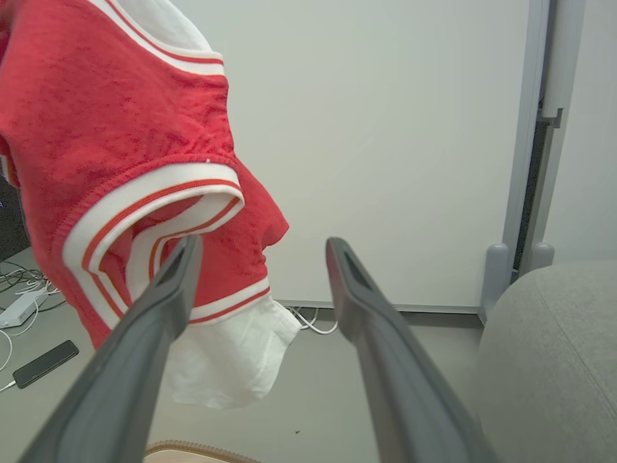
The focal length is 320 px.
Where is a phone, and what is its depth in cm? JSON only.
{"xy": [47, 362], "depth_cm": 87.8}
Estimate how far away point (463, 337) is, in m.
0.745
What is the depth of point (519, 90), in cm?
52.6
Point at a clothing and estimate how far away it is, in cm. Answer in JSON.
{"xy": [102, 94], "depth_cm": 13.9}
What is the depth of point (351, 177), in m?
0.668
